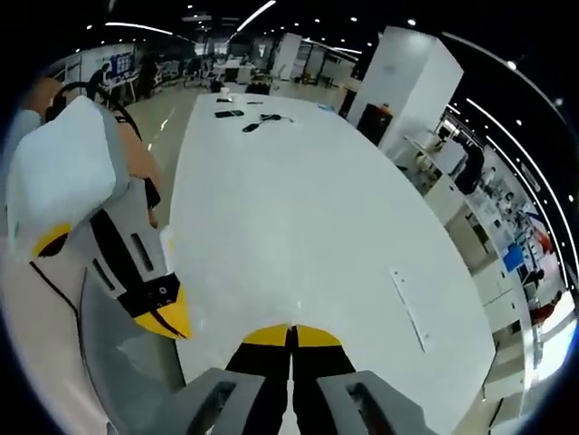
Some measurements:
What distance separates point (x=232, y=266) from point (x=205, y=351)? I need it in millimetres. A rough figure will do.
192
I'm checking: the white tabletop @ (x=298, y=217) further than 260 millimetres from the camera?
Yes.
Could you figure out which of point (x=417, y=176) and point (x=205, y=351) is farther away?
point (x=417, y=176)
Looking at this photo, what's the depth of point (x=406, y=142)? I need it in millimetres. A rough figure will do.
2224
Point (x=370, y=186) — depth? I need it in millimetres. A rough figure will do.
768
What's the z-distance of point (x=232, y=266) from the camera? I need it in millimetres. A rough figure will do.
405
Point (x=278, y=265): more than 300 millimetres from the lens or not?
Yes.
